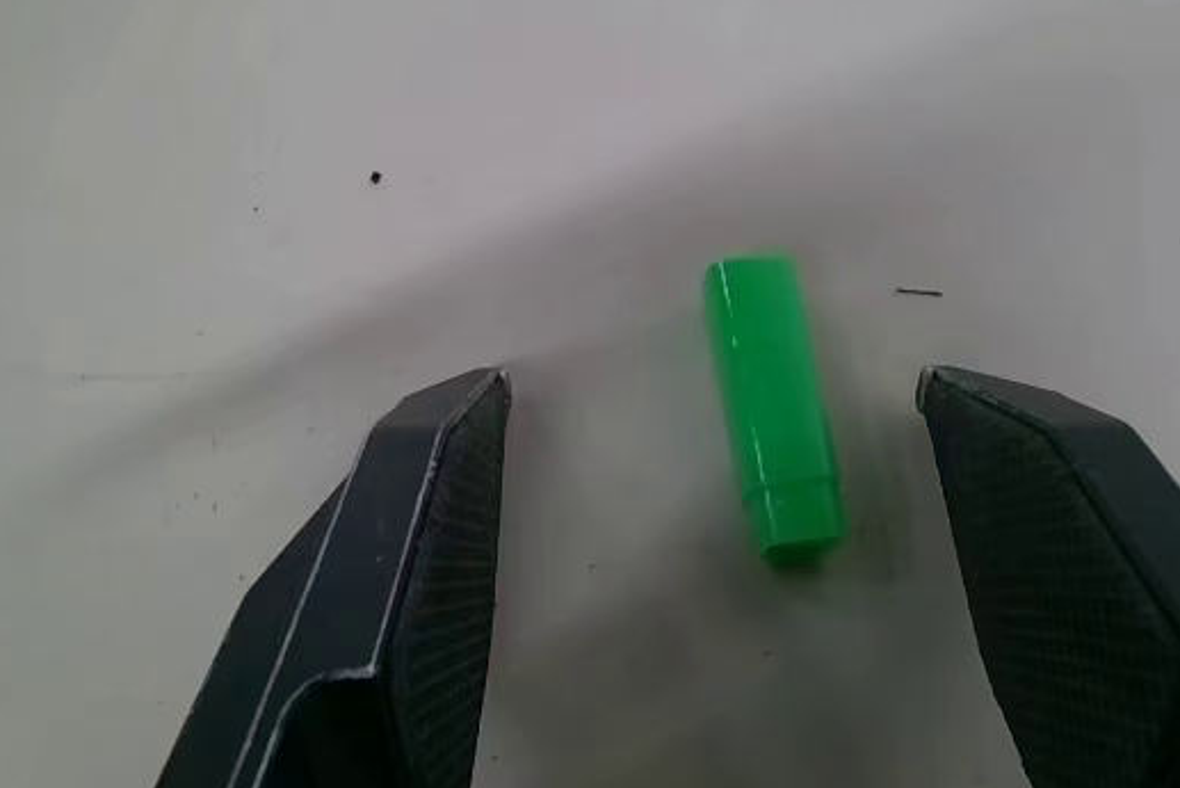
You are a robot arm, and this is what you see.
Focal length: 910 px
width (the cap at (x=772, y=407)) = 1 centimeter
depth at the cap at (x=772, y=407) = 10 centimeters
